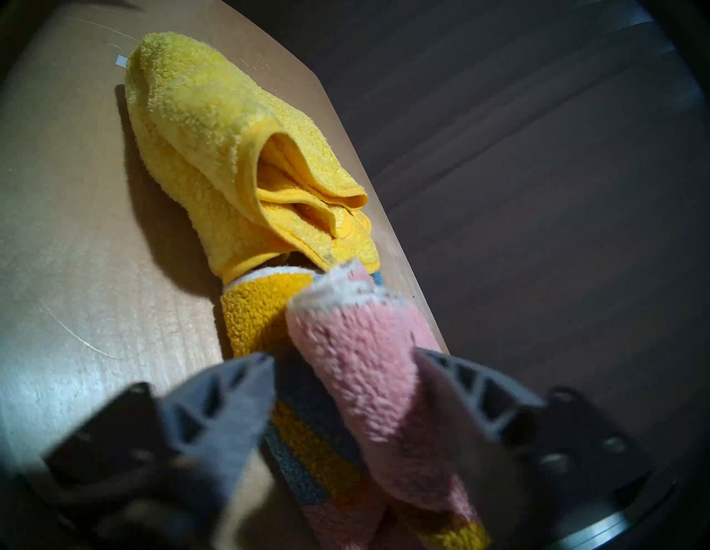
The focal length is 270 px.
Prompt: What is the depth value of the pink towel at 365,376, in metres?
Response: 0.092

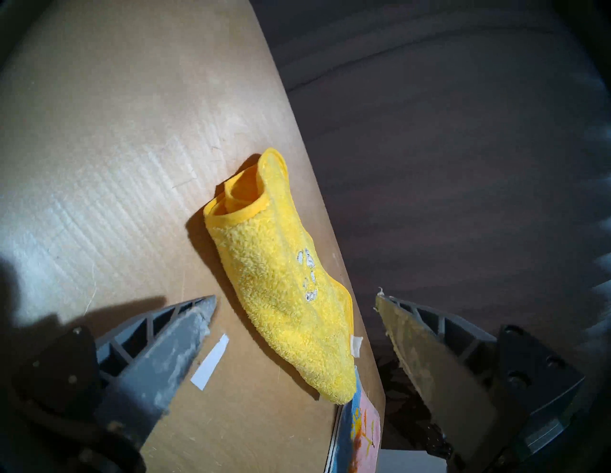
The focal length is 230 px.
Prompt: What is the depth value of the yellow towel at 284,284, in metres?
Response: 0.192

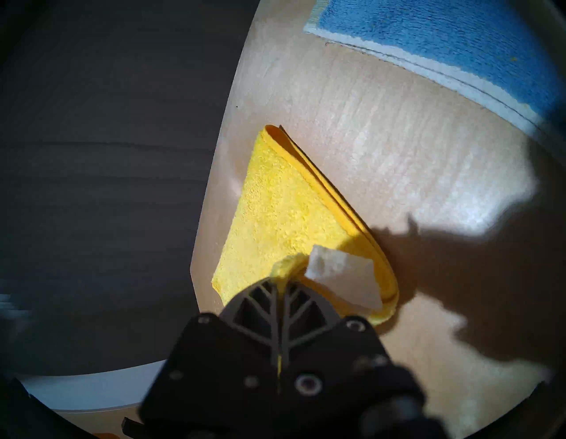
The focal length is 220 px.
Prompt: What is the depth value of the white care label at 343,283, in metres?
Response: 0.111

